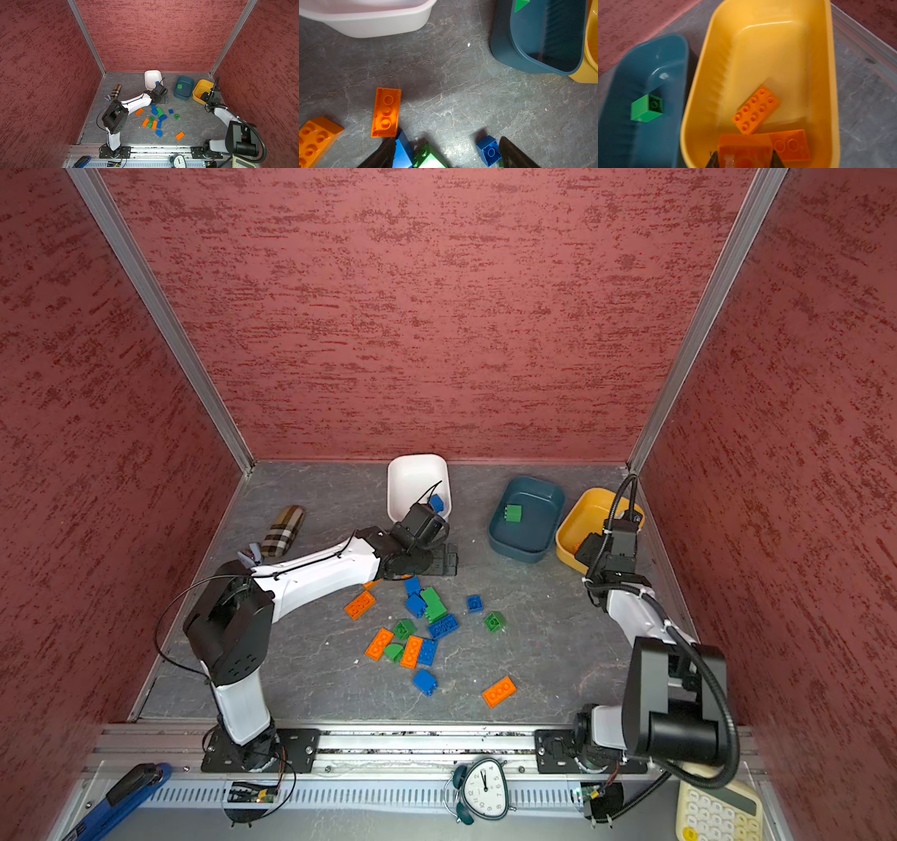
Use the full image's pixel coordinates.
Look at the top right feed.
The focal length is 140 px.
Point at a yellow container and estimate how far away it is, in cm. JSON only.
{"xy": [833, 88], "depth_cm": 12.9}
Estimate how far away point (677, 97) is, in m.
0.267
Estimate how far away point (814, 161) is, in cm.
15.5
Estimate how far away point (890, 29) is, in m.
0.217
